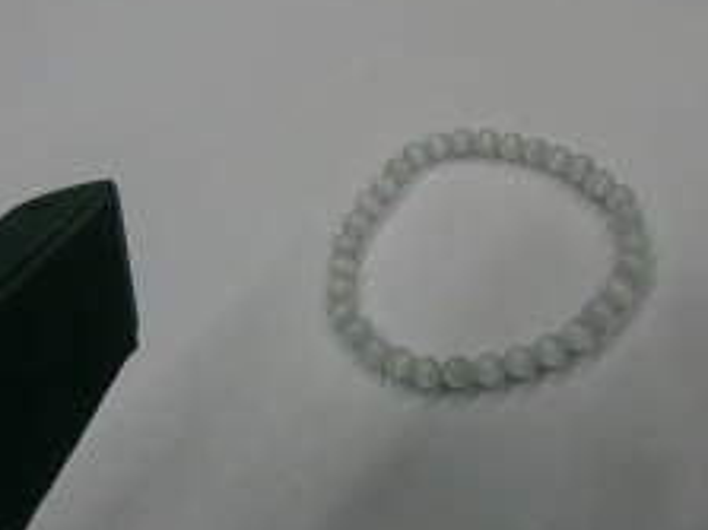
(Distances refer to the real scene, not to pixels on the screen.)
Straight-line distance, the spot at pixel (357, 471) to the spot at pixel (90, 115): 14.3 centimeters.
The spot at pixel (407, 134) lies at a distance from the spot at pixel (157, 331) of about 7.5 centimeters.
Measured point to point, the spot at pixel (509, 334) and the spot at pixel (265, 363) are 5.0 centimeters apart.
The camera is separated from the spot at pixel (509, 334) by 13.0 centimeters.
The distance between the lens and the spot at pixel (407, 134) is 16.8 centimeters.
